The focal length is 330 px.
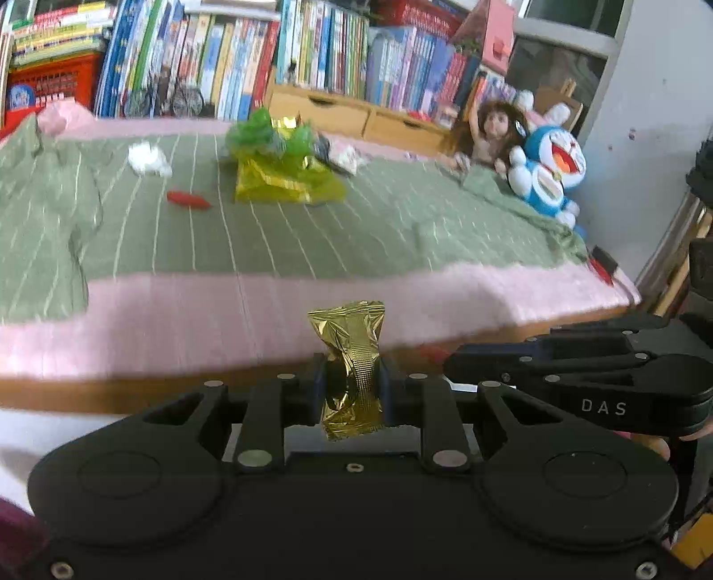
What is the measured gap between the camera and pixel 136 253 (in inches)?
8.03

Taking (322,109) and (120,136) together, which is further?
(322,109)

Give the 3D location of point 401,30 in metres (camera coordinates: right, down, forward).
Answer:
(0.109, -0.592, 0.618)

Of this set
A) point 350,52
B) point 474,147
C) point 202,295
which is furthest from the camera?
point 474,147

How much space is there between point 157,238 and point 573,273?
21.88 inches

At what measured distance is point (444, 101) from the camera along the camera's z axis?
769mm

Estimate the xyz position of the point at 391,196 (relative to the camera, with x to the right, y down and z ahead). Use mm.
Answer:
(50, -115, 438)

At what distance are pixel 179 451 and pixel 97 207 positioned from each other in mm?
273

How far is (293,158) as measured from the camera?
34.6 cm

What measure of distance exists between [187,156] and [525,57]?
40.20 inches

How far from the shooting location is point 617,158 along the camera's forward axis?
0.561 metres

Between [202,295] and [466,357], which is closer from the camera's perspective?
[466,357]

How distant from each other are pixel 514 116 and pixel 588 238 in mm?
342

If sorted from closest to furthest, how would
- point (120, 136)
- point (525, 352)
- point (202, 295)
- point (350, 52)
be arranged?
1. point (525, 352)
2. point (202, 295)
3. point (120, 136)
4. point (350, 52)

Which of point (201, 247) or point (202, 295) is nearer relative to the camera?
point (202, 295)

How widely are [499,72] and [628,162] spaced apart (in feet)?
1.416

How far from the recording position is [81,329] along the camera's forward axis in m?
0.142

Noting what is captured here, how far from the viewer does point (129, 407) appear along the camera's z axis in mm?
144

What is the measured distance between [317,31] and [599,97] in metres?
0.706

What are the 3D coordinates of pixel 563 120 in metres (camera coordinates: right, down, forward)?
(0.539, -0.418, 0.666)

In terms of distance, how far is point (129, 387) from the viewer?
0.141 metres

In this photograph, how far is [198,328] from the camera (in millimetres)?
178

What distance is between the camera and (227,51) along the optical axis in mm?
524
